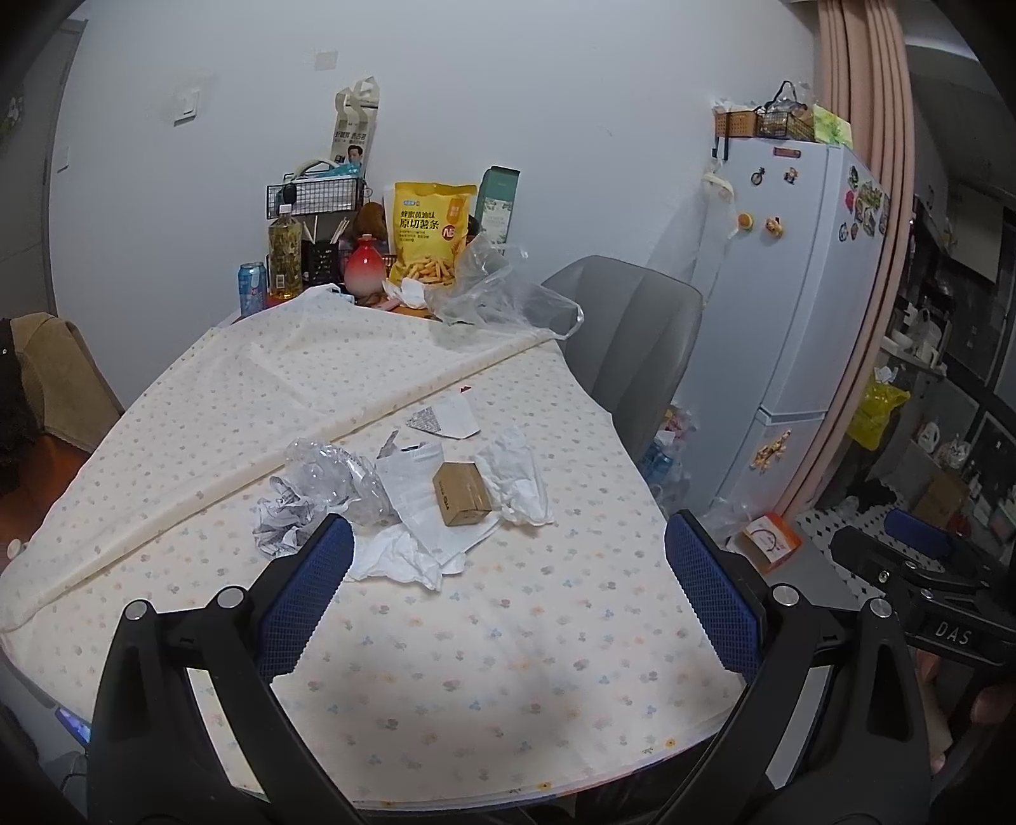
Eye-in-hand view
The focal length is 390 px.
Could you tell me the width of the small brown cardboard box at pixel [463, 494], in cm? That'd be about 4.2 cm.
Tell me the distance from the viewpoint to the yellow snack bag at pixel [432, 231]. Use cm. 84.8 cm from the camera.
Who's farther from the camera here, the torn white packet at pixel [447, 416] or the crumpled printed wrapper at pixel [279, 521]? The more distant is the torn white packet.
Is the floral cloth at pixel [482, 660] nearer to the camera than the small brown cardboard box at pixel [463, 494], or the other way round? The floral cloth is in front.
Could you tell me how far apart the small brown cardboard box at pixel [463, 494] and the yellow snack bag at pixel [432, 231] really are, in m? Somewhere around 0.744 m.
